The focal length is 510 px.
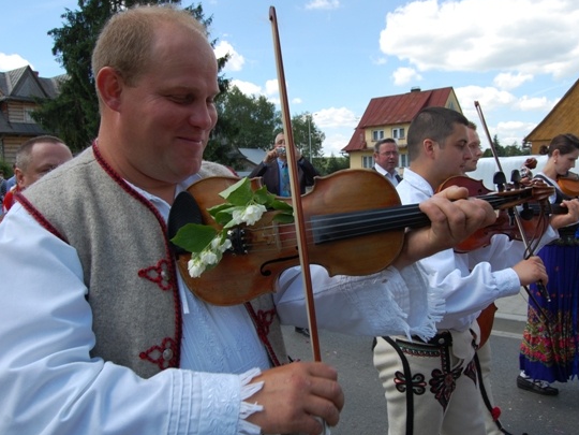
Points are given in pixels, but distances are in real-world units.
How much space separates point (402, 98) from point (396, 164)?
38.3m

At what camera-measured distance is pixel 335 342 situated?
545 centimetres

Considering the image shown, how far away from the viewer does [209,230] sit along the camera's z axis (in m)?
1.28

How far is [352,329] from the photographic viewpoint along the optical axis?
1.54 meters

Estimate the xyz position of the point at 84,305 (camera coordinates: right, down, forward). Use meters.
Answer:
(-0.43, 0.18, 1.09)

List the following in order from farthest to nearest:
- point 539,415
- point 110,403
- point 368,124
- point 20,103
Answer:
point 368,124 → point 20,103 → point 539,415 → point 110,403

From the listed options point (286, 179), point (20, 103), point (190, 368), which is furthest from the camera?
point (20, 103)

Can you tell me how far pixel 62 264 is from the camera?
3.58 ft

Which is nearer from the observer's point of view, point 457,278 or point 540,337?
point 457,278

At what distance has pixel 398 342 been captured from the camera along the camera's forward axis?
241 centimetres

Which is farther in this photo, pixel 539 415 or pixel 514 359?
pixel 514 359

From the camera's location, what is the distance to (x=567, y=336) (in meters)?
4.09

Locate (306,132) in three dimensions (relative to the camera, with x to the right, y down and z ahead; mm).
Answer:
(2159, -10900, 66087)

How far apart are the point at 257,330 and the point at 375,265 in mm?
375

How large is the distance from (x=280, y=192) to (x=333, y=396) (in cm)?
583

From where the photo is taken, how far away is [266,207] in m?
1.40

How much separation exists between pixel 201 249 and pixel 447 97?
42.8 metres

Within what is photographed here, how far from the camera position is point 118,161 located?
135cm

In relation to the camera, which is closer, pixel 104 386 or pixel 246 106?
pixel 104 386

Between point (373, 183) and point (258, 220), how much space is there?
1.23 ft

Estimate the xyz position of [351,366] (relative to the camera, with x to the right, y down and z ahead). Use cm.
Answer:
(58, 140, 478)

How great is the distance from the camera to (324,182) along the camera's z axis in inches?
61.2

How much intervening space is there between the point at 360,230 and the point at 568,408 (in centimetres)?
354
